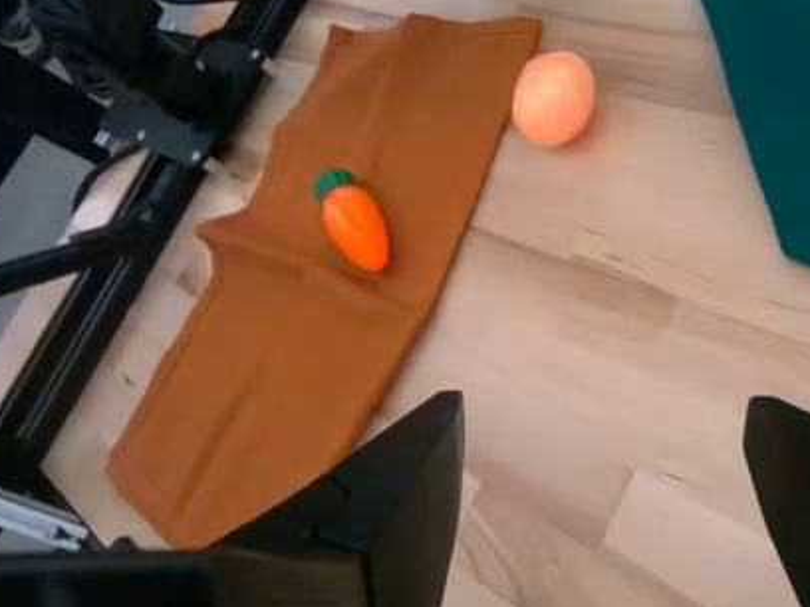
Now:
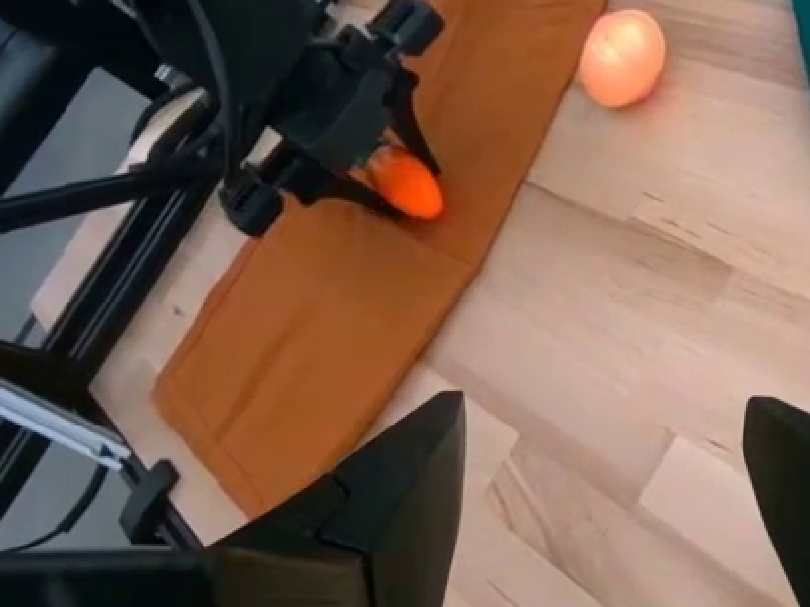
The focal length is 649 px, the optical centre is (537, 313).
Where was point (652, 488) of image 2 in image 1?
[615, 527]
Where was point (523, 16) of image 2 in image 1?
[456, 61]
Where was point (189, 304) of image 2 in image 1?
[140, 373]
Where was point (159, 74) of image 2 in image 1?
[98, 139]
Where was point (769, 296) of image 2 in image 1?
[715, 324]
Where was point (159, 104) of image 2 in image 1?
[101, 168]
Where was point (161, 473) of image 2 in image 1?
[122, 546]
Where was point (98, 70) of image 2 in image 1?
[36, 137]
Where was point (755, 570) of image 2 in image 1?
[726, 603]
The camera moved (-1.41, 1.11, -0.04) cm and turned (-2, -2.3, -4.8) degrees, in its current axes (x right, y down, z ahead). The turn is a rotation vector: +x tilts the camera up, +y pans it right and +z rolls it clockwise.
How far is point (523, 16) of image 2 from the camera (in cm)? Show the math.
Match in image 1: (456, 61)
Lens distortion: small
Corrected for the turn = (456, 61) rotated by (2, 2.3, 4.8) degrees = (504, 31)
Parallax in x = 504 - 523 = -19 px
Pixels from centre = 504 - 537 = -33 px
Depth = (focal length × move right - pixels from centre × move ahead) / parallax = (649 × (-1.41) - (-33) × (-0.04)) / (-19) = (-915.09 - 1.32) / (-19) = -916.41 / (-19) = 48.2 cm
